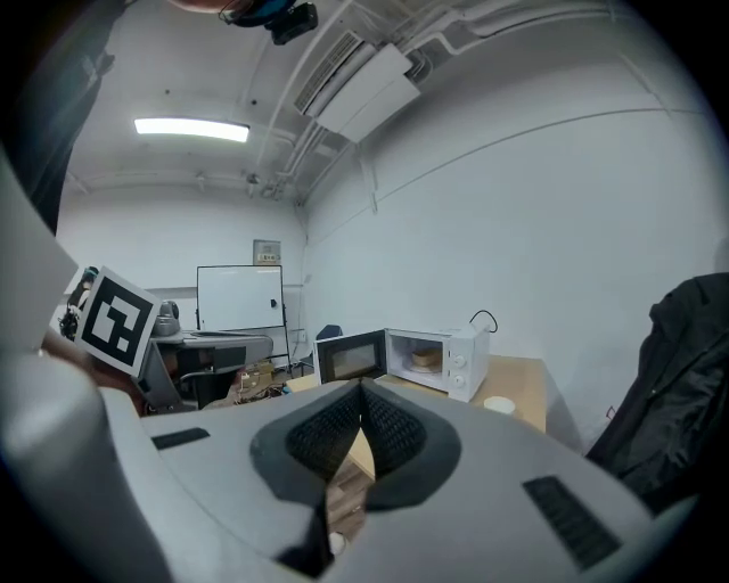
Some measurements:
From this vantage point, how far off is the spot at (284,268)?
2.57 metres.
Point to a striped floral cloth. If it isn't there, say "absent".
absent
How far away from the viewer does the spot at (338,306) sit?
Roughly 2.07 metres from the viewpoint.
